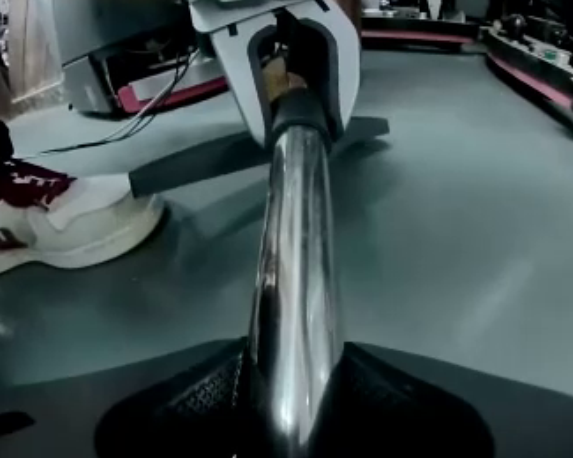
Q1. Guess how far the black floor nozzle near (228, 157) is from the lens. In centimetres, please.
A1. Approx. 20.1 centimetres.

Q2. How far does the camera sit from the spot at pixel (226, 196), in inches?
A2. Approx. 10.7 inches.

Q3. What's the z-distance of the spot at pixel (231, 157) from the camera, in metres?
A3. Approx. 0.201 metres.

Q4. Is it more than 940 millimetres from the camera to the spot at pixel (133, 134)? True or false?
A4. False.

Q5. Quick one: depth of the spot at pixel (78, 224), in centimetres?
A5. Approx. 20.1 centimetres.

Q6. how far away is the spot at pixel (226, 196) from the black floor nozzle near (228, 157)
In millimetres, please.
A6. Approx. 75 millimetres.

